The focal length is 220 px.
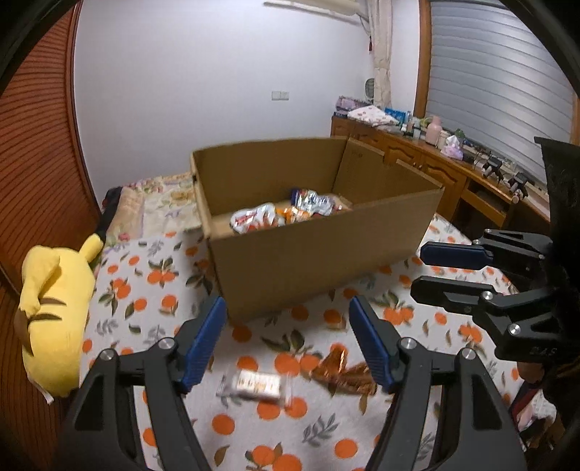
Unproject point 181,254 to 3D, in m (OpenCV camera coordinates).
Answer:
(-0.159, 0.021, 0.303)

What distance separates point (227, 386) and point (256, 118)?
82.38 inches

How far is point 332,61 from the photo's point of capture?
65.63 inches

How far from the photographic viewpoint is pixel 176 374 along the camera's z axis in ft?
0.198

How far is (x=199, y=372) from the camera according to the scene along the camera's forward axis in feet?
0.240

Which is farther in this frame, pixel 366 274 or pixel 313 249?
pixel 366 274

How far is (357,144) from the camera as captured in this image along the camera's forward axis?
0.389 metres

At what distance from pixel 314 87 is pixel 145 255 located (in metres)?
2.195

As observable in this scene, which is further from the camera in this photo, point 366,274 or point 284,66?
point 284,66

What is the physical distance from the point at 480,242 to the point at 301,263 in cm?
15.4

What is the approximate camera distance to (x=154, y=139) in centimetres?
153.4

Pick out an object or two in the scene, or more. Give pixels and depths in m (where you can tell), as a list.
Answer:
- wooden sideboard [434,163]: 1.180 m
- shiny brown wrapper [340,369]: 0.169 m
- yellow plush toy [54,311]
- open cardboard box [318,261]: 0.208 m
- clear-wrapped snack [259,386]

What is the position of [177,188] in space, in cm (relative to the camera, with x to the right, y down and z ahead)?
(-59.8, -28.1, 107.6)

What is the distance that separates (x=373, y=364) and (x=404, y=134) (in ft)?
6.393

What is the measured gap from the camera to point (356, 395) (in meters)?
0.165

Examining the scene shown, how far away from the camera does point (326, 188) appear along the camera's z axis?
1.515 ft

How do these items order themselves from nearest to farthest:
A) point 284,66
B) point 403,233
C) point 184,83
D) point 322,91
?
point 403,233
point 184,83
point 284,66
point 322,91

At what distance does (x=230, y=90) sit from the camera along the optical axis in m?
1.561
